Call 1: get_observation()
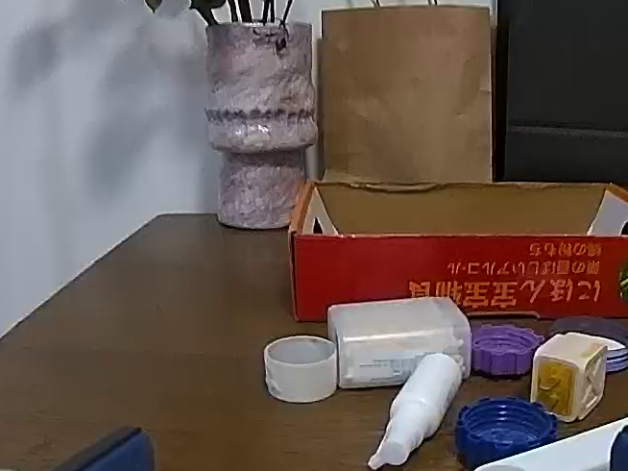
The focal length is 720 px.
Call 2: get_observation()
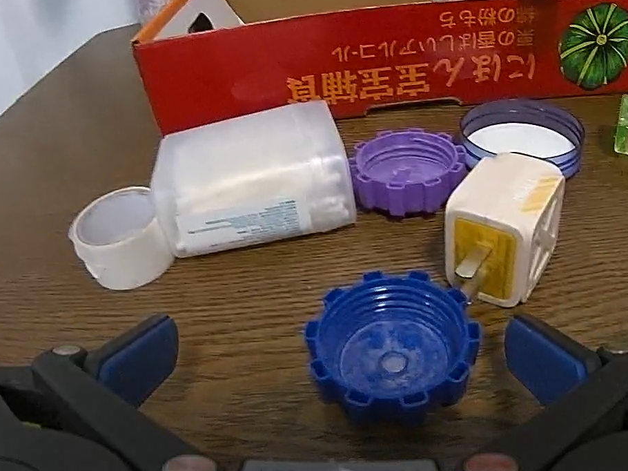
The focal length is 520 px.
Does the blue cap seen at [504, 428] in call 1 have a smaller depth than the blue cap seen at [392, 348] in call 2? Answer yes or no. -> no
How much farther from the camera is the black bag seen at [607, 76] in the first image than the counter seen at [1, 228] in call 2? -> 0.504m
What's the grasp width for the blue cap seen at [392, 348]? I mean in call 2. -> 0.048m
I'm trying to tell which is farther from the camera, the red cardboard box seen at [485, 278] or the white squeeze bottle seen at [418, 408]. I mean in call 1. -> the red cardboard box
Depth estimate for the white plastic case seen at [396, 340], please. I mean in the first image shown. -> 0.433m
